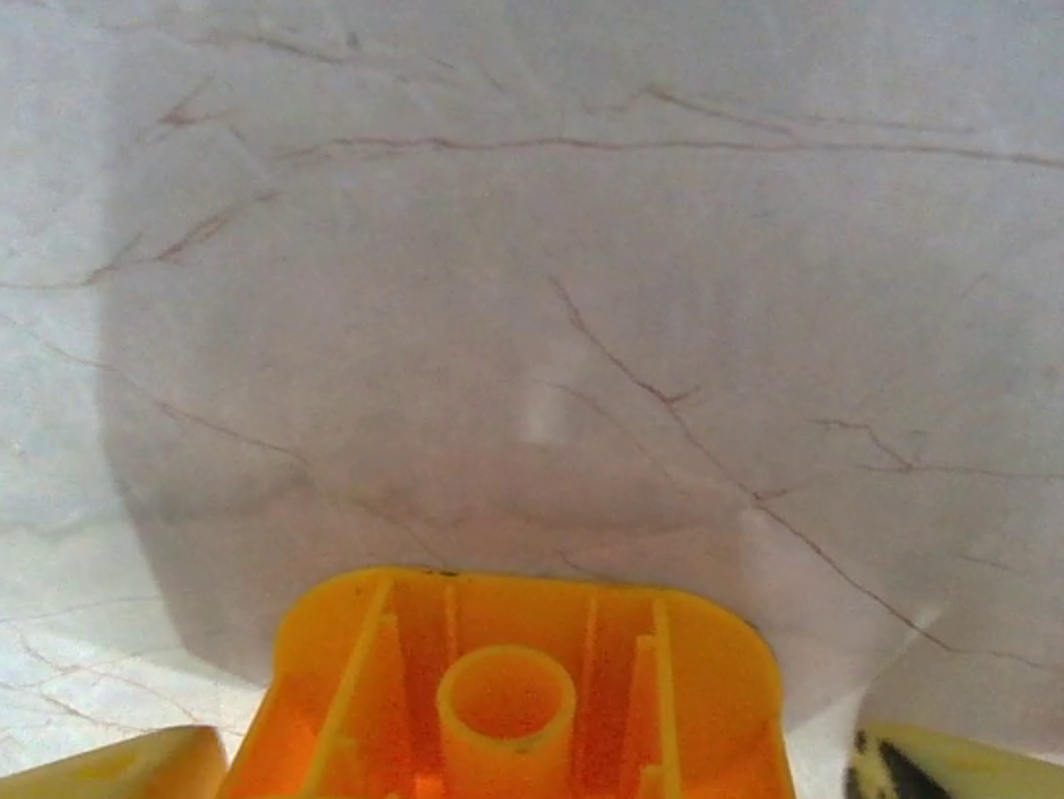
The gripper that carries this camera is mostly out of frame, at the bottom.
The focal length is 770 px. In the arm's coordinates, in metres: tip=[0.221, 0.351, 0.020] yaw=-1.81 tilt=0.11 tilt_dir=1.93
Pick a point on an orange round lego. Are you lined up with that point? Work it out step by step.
Orange round lego: at (513, 717)
Going straight down, the gripper lands at: (535, 764)
Gap right in the image ≈ -0.001 m
Gap up in the image ≈ 0.014 m
Image right, in the arm's axes = (cos(yaw), sin(yaw)) = (cos(-1.81), sin(-1.81)) = (-0.237, -0.972)
Image up, in the arm's axes = (-sin(yaw), cos(yaw)) = (0.972, -0.237)
Move = gap right × image right + gap up × image up = -0.001 × (-0.237, -0.972) + 0.014 × (0.972, -0.237) = (0.014, -0.002) m
Goal = tip + move = (0.221, 0.351) + (0.014, -0.002) = (0.235, 0.349) m
Length of the move = √(0.014² + (-0.002)²) = 0.014 m
Lined up (within 0.02 m)? 0.014 < 0.02, so yes
